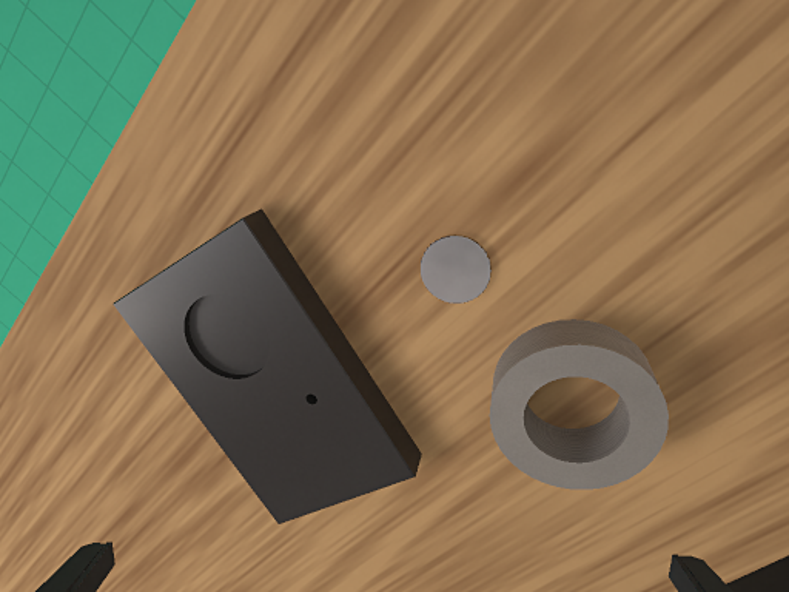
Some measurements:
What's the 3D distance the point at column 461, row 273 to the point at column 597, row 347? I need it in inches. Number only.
1.9

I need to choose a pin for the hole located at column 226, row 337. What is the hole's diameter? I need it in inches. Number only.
1.3

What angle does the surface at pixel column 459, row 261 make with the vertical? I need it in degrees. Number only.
90

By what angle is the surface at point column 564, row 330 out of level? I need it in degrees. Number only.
90

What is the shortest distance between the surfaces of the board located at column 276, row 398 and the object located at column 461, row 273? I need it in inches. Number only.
1.5

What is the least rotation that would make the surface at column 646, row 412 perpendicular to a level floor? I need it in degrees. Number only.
90

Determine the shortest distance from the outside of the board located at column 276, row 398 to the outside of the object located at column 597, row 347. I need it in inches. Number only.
1.4

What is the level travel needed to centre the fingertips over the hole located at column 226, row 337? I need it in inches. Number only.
3.2

